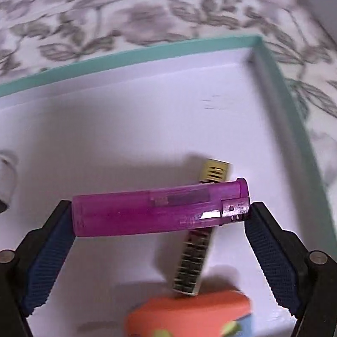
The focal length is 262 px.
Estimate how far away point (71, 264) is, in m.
0.152
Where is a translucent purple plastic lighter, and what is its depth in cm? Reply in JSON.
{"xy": [161, 208], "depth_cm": 10.7}
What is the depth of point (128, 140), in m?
0.190
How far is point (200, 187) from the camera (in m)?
0.111
